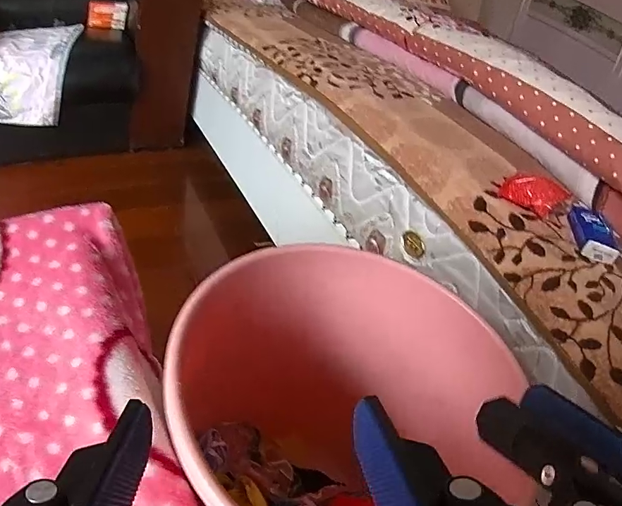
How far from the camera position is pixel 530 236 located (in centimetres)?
46.5

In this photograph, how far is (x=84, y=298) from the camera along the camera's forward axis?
23.9 centimetres

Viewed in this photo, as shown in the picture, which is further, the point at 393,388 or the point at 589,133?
the point at 589,133

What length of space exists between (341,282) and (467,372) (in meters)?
0.113

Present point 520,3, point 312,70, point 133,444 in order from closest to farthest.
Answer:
1. point 133,444
2. point 312,70
3. point 520,3

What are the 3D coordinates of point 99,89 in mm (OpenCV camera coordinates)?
(-586, -484, 1079)

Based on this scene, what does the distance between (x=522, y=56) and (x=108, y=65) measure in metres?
1.045

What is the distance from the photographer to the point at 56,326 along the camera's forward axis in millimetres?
221

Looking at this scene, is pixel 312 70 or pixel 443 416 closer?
pixel 443 416

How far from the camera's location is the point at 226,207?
1217 mm

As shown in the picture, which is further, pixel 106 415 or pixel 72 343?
pixel 72 343

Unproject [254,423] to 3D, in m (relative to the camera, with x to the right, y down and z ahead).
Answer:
(-0.048, 0.149, 0.358)

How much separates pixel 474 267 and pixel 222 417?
350mm

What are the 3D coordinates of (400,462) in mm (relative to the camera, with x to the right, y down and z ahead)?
(21, 45, 86)

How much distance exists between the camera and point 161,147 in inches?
52.63

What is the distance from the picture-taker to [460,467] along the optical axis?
27.5 centimetres

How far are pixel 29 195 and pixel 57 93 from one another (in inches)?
11.85

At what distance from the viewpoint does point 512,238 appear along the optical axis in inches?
18.36

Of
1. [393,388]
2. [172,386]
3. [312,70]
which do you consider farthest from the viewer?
[312,70]

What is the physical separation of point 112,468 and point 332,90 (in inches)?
28.52

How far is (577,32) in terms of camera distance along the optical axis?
2.144 meters

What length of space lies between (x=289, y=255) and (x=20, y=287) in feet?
0.591

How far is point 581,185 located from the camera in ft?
1.911
